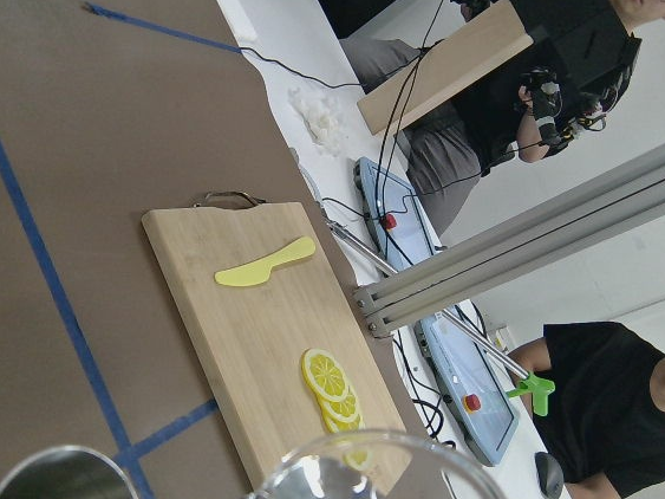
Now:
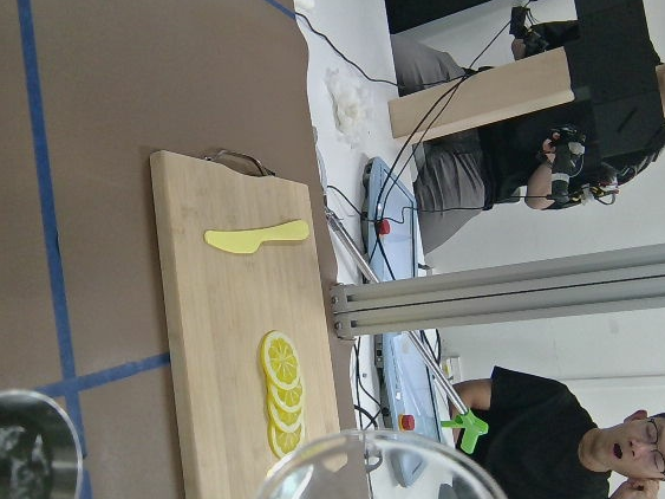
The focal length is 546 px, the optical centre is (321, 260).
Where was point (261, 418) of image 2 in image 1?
[323, 435]
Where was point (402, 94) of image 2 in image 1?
[367, 91]
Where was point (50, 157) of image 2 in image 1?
[47, 248]
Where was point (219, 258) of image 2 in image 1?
[235, 295]
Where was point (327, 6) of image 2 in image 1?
[270, 32]
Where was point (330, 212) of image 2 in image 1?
[332, 222]
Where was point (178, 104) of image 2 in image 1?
[154, 163]
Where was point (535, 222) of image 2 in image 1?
[536, 173]
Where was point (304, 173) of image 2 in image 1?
[294, 192]
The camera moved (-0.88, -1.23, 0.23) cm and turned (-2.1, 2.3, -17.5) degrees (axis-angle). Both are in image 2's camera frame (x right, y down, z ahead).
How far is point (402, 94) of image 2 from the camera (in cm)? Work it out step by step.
Same point in image 1: (367, 91)
Lens distortion: small
Without the rotation = (367, 91) rotated by (2.1, -2.3, 17.5) degrees = (398, 89)
Parallax in y = 89 − 94 = -5 px, too small to triangulate
Estimated depth ≈ 145.0 cm
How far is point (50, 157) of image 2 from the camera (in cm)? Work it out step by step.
Same point in image 1: (47, 248)
Lens distortion: small
Without the rotation = (47, 248) rotated by (2.1, -2.3, 17.5) degrees = (38, 140)
Parallax in y = 140 − 157 = -17 px
Pixels from centre = 140 − 260 = -120 px
Depth = (focal length × move down − pixels from centre × move ahead) ÷ parallax = (546 × (-1.23) − (-120) × 0.23) ÷ (-17) = (-671.58 − (-27.6)) ÷ (-17) = -643.98 ÷ (-17) = 37.9 cm
